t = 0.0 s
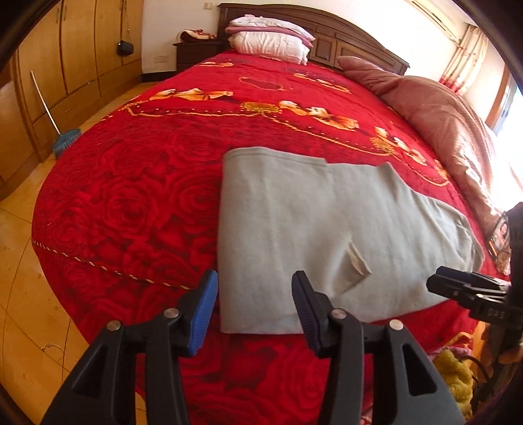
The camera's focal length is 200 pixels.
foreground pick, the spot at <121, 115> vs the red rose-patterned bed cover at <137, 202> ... the red rose-patterned bed cover at <137, 202>
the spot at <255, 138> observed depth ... 26.7 centimeters
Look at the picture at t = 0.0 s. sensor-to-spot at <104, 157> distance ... 20.7 centimeters
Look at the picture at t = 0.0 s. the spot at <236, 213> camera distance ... 16.1 centimeters
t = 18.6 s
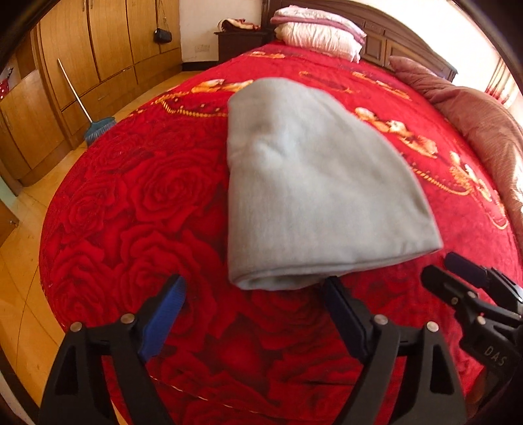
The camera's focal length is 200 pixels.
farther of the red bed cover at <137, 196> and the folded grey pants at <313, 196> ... the red bed cover
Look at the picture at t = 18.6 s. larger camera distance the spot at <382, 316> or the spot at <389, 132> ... the spot at <389, 132>
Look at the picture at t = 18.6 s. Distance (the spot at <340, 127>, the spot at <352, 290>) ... 13.8 centimeters
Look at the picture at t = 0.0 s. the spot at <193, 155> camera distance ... 22.5 centimeters
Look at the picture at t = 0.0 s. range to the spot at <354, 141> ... 33.9 centimeters
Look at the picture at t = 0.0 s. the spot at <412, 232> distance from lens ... 20.7 centimeters
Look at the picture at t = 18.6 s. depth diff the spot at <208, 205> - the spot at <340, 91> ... -21.3 centimeters
